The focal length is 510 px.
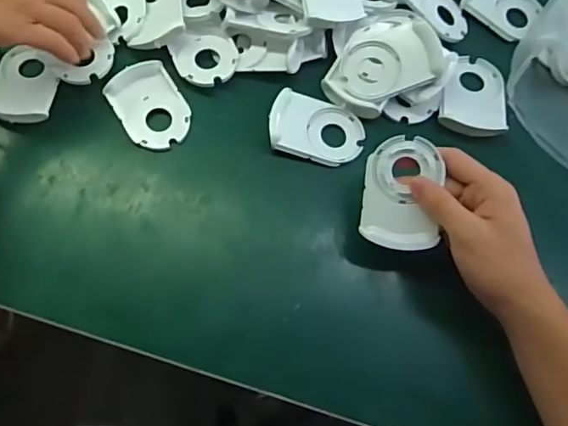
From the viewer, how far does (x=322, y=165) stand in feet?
1.466

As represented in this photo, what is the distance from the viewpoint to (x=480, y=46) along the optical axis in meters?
0.512

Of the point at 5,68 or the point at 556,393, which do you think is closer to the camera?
the point at 556,393

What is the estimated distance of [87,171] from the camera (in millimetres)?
424

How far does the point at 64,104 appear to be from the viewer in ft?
1.422

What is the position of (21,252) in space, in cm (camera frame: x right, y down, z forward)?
(-21.1, 3.2, 39.6)

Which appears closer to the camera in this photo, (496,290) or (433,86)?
(496,290)

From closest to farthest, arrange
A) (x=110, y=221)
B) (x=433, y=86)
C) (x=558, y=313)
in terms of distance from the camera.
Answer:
(x=558, y=313), (x=110, y=221), (x=433, y=86)

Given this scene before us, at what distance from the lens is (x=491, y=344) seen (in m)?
0.424

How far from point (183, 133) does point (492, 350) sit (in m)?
0.305

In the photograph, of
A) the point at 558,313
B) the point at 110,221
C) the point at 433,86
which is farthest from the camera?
the point at 433,86

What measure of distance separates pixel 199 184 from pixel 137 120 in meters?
0.080

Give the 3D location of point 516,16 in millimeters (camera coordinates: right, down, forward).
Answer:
(230, -197, 522)

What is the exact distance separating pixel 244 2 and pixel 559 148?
1.011 feet

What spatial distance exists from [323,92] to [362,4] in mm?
87

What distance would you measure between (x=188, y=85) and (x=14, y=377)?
2.958 feet

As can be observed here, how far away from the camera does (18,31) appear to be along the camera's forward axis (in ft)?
1.163

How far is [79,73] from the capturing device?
1.436 feet

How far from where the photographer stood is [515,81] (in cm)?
47.9

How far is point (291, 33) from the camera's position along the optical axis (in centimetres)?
45.2

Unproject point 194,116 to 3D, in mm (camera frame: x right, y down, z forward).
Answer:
(-82, -87, 449)

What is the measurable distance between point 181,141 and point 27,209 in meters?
0.140

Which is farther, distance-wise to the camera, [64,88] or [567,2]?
[567,2]
